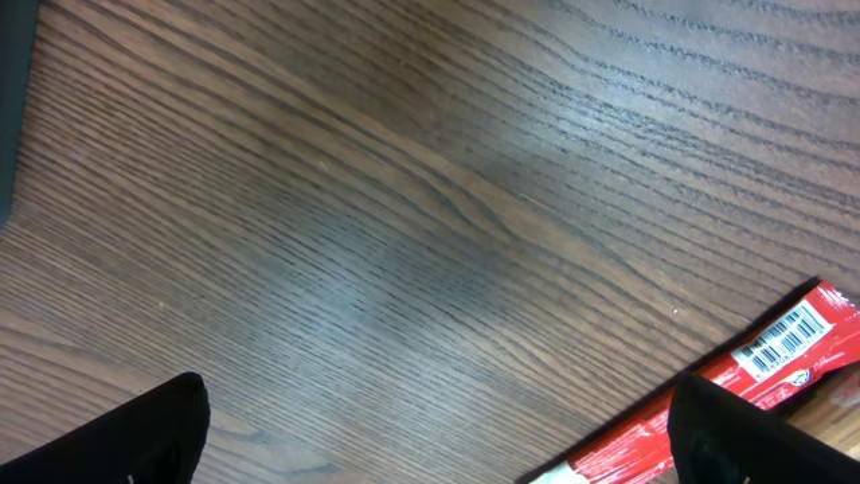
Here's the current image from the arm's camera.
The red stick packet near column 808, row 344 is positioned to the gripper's right.
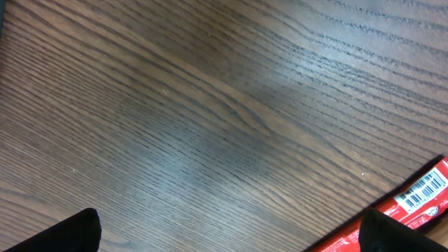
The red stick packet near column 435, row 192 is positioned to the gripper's right.
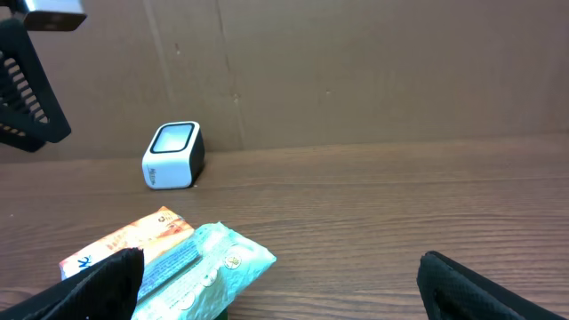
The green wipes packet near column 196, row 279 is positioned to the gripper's left.
